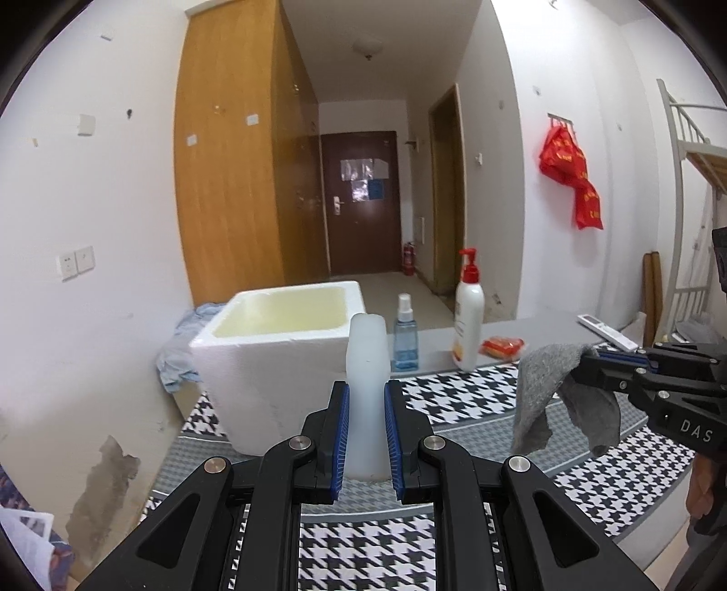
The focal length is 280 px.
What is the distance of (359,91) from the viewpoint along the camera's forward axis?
8.981ft

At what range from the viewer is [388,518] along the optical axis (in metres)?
0.222

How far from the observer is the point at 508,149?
4.000 ft

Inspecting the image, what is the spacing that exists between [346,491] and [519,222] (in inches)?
59.27

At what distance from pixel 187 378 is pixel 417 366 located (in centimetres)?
99.4

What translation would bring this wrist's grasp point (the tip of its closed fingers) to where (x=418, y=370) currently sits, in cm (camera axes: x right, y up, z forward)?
(9.0, -5.7, 33.1)

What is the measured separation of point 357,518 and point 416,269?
3691 mm

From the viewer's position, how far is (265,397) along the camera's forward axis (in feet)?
0.849

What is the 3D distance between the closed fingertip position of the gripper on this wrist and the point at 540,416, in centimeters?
11.4

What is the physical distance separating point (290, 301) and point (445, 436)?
0.914 feet

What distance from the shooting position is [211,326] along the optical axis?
0.908ft

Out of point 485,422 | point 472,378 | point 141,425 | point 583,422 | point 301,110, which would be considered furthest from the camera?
point 301,110

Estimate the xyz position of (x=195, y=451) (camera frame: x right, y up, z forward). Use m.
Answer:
(-0.232, -0.184, 0.296)

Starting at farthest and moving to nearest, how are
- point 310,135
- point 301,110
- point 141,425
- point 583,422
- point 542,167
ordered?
point 310,135
point 301,110
point 542,167
point 141,425
point 583,422

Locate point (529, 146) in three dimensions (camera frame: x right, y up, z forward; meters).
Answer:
(0.854, 0.886, 1.074)

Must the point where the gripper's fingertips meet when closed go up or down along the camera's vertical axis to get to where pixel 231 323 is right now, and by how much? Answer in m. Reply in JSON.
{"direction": "up", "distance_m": 0.026}

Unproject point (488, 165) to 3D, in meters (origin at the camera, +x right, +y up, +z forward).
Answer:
(0.791, 0.969, 1.489)

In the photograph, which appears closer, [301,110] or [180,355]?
[180,355]

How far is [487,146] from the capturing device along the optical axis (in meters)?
1.430

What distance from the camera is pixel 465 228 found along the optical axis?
2.022 meters

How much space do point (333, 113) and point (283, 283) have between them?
310.7 cm

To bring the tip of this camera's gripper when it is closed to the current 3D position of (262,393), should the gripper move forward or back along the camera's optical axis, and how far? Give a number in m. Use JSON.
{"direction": "forward", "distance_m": 0.126}

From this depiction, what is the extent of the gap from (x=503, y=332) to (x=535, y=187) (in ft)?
3.618

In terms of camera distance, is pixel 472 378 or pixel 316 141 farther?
pixel 316 141

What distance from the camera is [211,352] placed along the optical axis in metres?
0.235

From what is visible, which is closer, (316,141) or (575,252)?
(575,252)

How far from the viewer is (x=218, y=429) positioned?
340 mm
